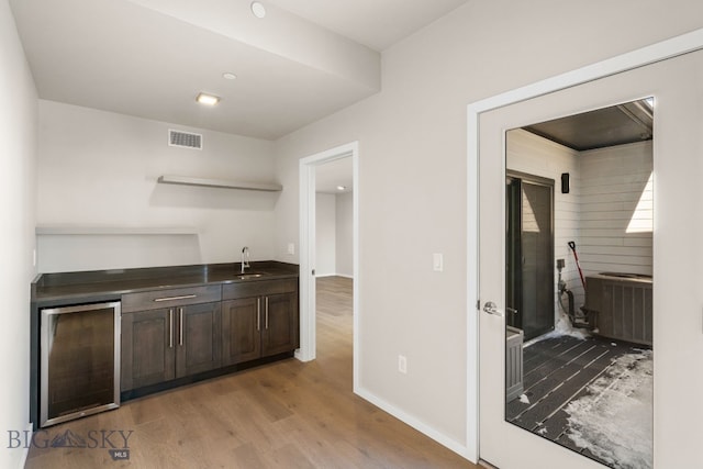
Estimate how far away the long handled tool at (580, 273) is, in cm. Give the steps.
Edges: (570, 240), (583, 289)
Real size across the line of sight ≈ 25.8 cm
Size in pixels = √((583 − 570)² + (289 − 240)²) = 51 px
Focal length ≈ 350 px
Depth = focal length × real size ÷ size in pixels = 350 × 25.8 ÷ 51 = 177.1 cm
